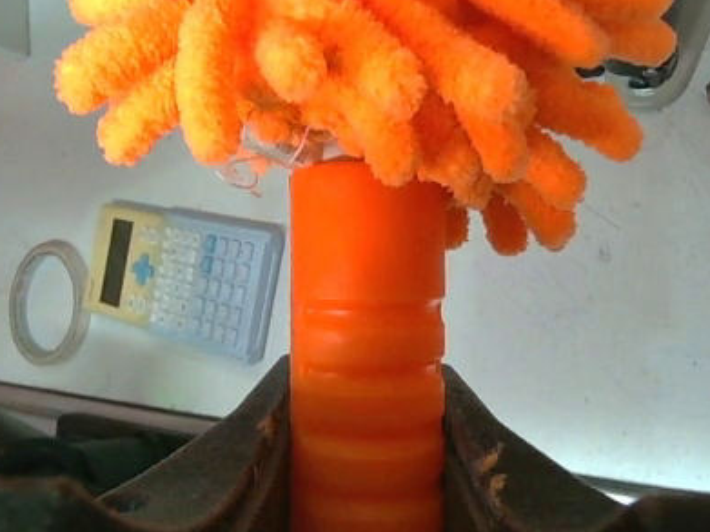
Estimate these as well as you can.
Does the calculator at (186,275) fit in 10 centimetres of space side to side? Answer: Yes.
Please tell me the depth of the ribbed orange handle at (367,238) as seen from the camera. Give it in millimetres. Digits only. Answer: 103
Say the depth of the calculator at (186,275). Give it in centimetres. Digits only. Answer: 45.4
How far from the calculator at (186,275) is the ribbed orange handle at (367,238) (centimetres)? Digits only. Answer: 37.1
